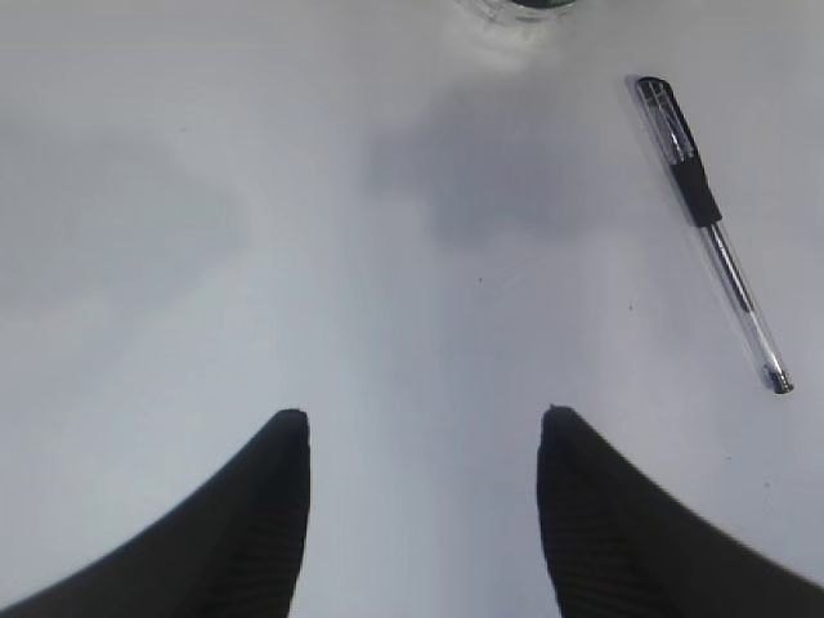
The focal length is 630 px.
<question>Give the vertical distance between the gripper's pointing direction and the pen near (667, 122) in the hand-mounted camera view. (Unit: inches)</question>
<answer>up: 1.6</answer>
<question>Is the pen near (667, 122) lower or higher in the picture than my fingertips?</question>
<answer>higher</answer>
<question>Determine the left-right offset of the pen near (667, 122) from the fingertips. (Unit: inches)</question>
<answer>right: 4.1</answer>
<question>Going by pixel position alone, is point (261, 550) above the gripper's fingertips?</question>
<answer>no</answer>
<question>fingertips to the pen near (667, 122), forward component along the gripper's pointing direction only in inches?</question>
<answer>6.9</answer>
